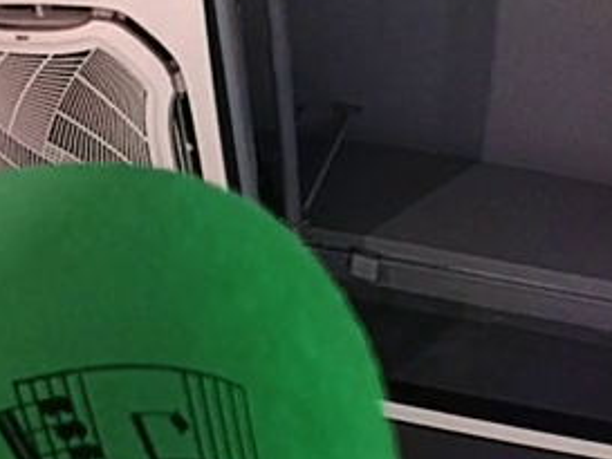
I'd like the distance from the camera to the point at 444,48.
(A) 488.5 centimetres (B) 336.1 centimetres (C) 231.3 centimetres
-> (C) 231.3 centimetres
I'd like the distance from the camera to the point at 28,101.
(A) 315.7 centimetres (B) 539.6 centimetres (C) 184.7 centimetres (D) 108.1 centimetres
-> (C) 184.7 centimetres
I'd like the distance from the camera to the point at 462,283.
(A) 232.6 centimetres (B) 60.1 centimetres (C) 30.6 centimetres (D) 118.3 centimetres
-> (A) 232.6 centimetres
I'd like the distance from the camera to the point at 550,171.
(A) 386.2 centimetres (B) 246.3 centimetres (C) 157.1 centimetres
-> (B) 246.3 centimetres
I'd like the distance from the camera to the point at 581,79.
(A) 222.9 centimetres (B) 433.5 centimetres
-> (A) 222.9 centimetres
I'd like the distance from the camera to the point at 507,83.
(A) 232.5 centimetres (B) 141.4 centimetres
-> (A) 232.5 centimetres
